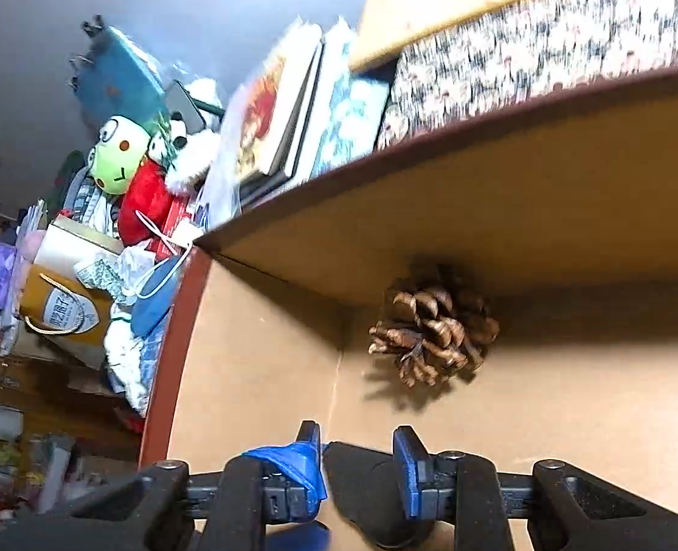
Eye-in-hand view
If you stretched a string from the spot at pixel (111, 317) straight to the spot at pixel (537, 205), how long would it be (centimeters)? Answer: Best guess: 68.6cm.
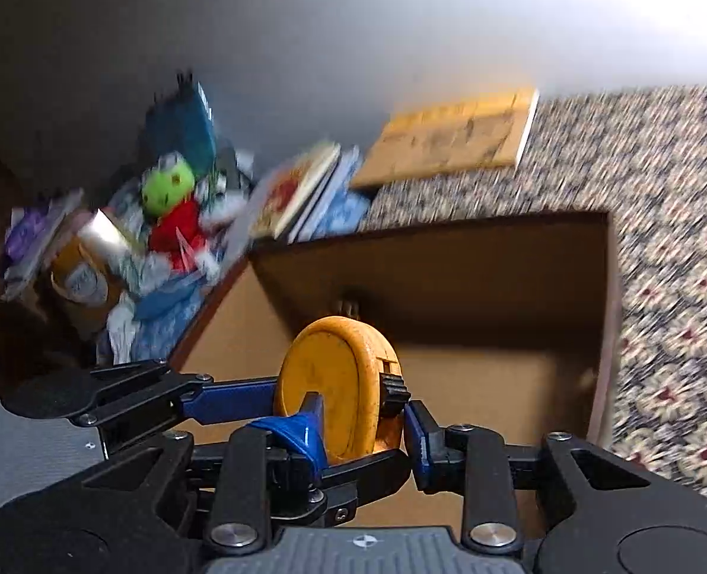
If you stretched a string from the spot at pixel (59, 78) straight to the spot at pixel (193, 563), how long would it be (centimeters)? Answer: Best guess: 146.2cm.
